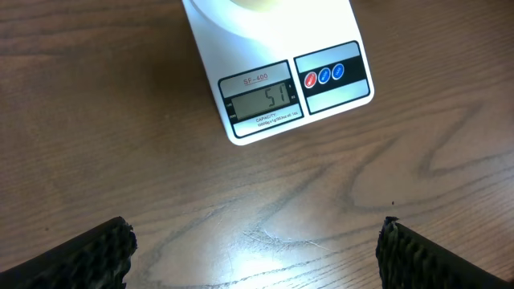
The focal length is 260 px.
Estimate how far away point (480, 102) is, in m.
0.294
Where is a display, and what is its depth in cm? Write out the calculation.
Position in the image: (268, 99)
Edge pixels: (235, 109), (287, 93)
Size in pixels = sqrt((287 - 235)^2 + (109 - 93)^2) = 54 px
Physical size: about 5.0 cm
Depth = focal length * physical size / size in pixels = 260 * 5.0 / 54 = 24.1 cm
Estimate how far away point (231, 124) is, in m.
0.234
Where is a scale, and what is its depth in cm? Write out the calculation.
Position in the image: (283, 52)
Edge pixels: (207, 74), (357, 25)
Size in pixels = sqrt((357 - 207)^2 + (74 - 25)^2) = 158 px
Physical size: about 15.1 cm
Depth = focal length * physical size / size in pixels = 260 * 15.1 / 158 = 24.8 cm
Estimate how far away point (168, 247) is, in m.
0.239
